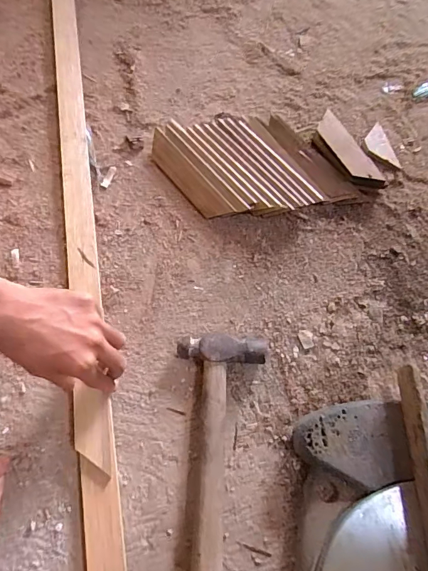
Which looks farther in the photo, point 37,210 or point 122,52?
point 122,52

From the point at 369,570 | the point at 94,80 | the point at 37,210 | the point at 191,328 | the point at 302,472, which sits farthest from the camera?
the point at 94,80

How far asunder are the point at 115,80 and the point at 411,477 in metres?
0.657

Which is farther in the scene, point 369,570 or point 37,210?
point 37,210

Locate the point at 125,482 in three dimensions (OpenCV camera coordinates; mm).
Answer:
(-91, 204, 428)

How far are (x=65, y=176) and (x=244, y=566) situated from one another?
0.500 m

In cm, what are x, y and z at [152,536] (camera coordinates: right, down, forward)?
(-6.2, 25.0, 41.1)

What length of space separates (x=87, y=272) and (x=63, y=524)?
27.2cm

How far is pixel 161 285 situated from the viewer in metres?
0.510

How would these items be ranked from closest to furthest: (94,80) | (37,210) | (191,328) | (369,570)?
1. (369,570)
2. (191,328)
3. (37,210)
4. (94,80)

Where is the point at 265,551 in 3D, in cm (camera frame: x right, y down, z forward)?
(5.1, 26.4, 41.0)

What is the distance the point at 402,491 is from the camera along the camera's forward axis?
0.398 m

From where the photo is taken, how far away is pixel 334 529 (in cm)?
38.9

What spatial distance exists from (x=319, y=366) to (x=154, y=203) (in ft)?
0.981

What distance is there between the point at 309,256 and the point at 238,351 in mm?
167

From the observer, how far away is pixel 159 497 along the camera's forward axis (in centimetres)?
42.4

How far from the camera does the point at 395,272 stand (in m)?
0.527

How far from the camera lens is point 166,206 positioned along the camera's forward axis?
558 mm

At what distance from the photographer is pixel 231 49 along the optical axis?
0.675 meters

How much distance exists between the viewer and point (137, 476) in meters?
0.431

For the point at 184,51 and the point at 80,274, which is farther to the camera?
the point at 184,51

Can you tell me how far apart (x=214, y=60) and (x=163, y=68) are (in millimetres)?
84

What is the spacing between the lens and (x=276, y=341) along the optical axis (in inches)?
19.19
